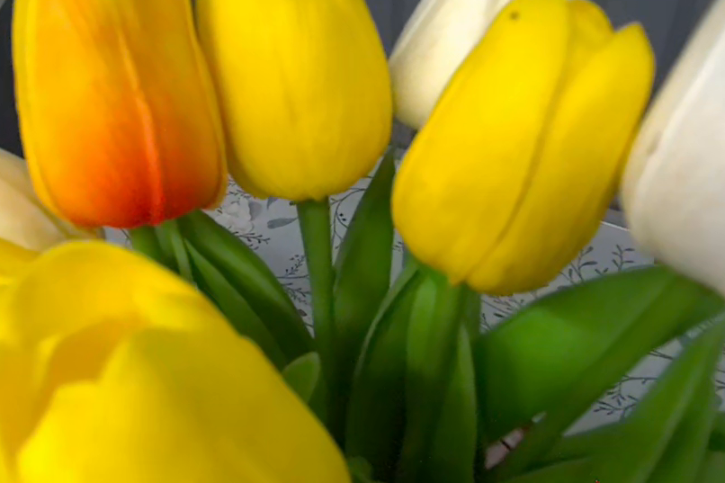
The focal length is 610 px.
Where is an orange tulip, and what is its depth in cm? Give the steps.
Pixel: (116, 89)
Edge pixels: (15, 82), (200, 51)
Apparent span = √((200 − 15)² + (82 − 51)²) = 188 px
Physical span ≈ 2.9 cm
Distance = focal length × physical span / apparent span = 610 × 2.9 / 188 = 9.4 cm
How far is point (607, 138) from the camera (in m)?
0.09
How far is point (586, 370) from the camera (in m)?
0.12
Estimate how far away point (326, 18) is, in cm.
10.2
